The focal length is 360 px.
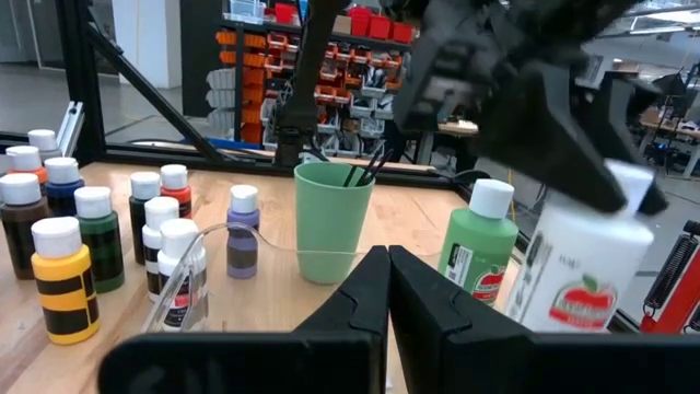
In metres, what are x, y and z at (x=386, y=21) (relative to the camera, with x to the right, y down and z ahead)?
(0.199, -1.020, 2.033)

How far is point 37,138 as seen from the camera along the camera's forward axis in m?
0.45

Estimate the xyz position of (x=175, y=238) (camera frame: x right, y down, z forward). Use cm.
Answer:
(-13.6, 2.9, 27.5)

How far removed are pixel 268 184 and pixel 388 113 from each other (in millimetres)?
1664

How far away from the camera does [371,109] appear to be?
2182mm

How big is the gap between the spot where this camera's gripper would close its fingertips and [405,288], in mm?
29

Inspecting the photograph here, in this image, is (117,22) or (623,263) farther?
(117,22)

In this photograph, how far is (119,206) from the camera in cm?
50.6

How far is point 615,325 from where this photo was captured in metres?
0.39

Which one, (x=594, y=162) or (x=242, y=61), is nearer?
(x=594, y=162)

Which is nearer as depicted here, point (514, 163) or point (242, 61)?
point (514, 163)

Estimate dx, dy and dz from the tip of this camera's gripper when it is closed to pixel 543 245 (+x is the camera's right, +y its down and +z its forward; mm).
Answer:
(95, 7, 87)

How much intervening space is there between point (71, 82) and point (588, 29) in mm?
728

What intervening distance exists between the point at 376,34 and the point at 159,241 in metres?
2.03

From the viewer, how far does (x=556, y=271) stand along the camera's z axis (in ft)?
0.62

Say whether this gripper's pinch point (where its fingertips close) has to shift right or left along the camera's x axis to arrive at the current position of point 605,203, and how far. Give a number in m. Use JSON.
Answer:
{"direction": "right", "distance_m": 0.112}

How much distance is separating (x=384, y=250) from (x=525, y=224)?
306.4 cm

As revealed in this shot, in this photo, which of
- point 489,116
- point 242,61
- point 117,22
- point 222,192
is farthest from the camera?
point 117,22

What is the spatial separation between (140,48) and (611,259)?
16.894ft

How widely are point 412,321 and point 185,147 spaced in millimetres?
762

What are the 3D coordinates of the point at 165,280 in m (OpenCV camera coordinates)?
(-0.154, 0.067, 0.295)

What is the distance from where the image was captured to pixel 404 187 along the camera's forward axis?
749mm

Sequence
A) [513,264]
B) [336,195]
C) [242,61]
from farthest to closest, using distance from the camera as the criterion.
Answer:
[242,61], [513,264], [336,195]

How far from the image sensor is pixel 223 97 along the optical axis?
2535mm

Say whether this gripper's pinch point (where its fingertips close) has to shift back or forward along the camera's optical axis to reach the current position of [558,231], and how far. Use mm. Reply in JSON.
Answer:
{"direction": "forward", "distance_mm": 77}

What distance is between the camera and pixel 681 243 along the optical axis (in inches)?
8.95

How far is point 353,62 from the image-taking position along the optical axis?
6.930 ft
